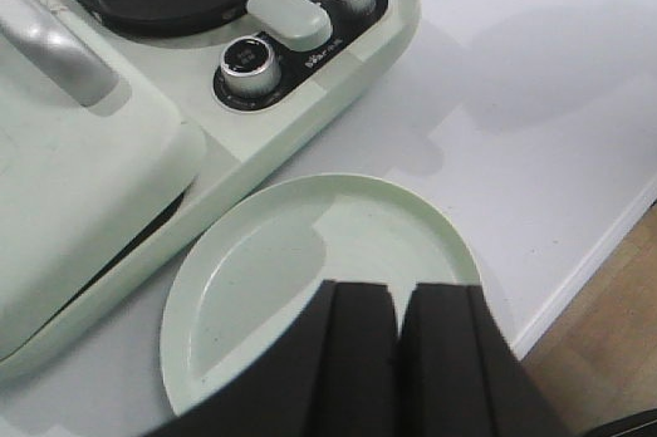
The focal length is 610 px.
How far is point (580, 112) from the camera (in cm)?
43.6
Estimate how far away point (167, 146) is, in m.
0.31
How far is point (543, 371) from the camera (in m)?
1.15
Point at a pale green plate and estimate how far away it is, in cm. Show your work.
Location: (290, 255)
Endpoints: (161, 326), (440, 212)
Apparent size = √((440 − 161)² + (326 − 212)²) = 301 px
True size ≈ 17.4 cm
Distance = focal length × true size ÷ apparent size = 610 × 17.4 ÷ 301 = 35.3 cm
